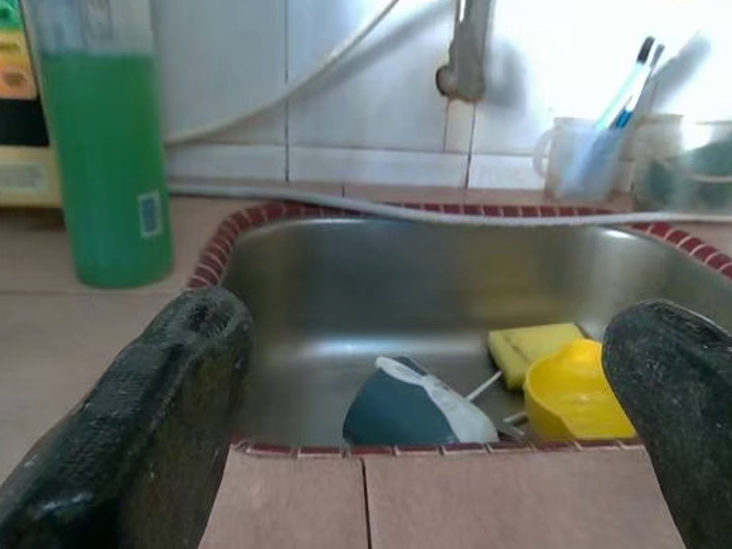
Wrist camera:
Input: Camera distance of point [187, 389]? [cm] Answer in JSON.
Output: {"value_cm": 7.4}
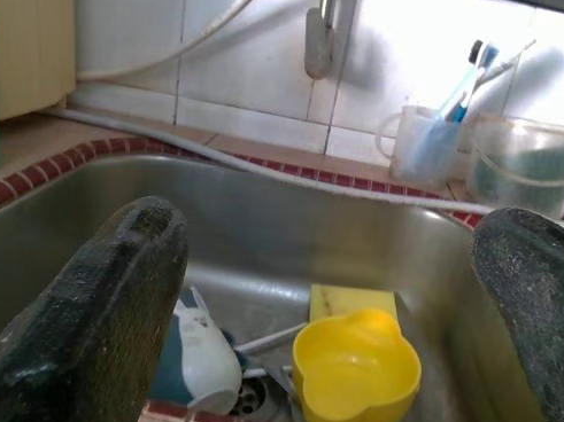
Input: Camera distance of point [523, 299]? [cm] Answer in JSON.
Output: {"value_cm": 8.2}
